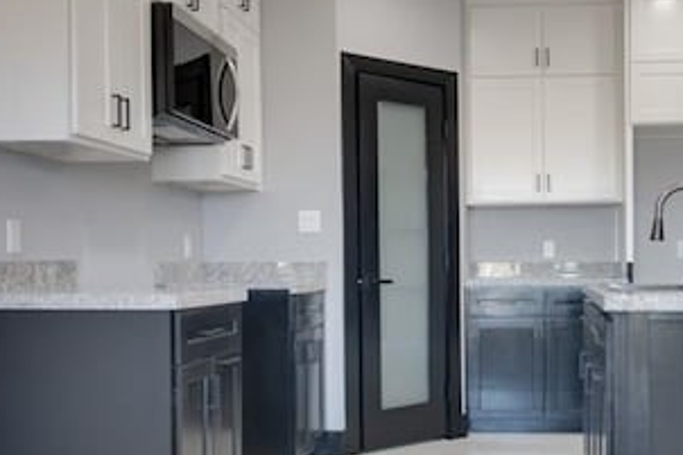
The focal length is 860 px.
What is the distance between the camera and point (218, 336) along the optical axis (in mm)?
3128

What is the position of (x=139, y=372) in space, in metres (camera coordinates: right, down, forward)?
(-0.62, 0.45, 2.80)

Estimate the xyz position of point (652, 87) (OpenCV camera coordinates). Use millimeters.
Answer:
(1866, -848, 5008)

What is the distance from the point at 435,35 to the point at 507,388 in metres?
2.14

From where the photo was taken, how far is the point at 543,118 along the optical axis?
5361 millimetres

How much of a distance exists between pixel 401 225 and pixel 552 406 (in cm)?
140

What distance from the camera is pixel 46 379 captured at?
9.39 feet

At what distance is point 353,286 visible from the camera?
4677mm

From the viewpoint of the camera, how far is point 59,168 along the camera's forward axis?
3438 mm

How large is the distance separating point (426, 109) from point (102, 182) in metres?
2.04

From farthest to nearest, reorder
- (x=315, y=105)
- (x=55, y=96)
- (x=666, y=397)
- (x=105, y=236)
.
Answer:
(x=315, y=105) > (x=105, y=236) > (x=55, y=96) > (x=666, y=397)

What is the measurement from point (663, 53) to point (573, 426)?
2307mm

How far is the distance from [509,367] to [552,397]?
1.02 ft

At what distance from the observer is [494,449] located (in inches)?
182

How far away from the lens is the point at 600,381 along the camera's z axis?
9.20 ft

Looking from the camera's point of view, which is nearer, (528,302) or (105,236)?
(105,236)

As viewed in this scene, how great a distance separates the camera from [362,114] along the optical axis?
15.7ft

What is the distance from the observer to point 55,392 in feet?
9.37

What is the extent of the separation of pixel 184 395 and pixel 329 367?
185 centimetres

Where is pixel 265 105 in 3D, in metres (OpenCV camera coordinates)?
(-0.39, -0.65, 4.81)

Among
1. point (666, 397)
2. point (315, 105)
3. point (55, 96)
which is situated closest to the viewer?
point (666, 397)

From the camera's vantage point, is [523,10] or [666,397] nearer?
[666,397]

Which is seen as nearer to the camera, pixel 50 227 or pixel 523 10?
pixel 50 227
